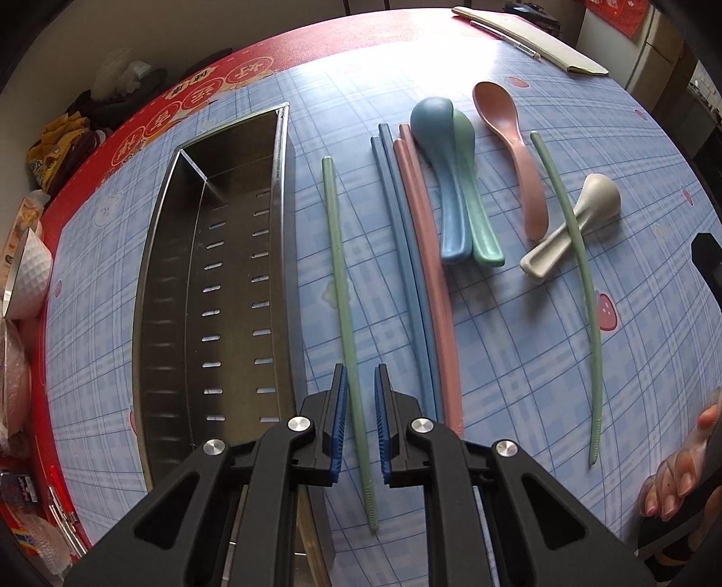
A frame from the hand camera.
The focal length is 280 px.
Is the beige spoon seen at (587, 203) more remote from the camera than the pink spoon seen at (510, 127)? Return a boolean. False
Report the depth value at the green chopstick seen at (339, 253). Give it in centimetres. The depth is 15.1 centimetres.
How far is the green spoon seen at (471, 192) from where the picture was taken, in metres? 0.149 metres, roughly.
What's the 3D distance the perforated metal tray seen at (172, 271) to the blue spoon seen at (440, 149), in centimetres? Close to 18.7 centimetres.
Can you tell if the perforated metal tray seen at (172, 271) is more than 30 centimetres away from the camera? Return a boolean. False
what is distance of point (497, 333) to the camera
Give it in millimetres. Roughly 131 millimetres.
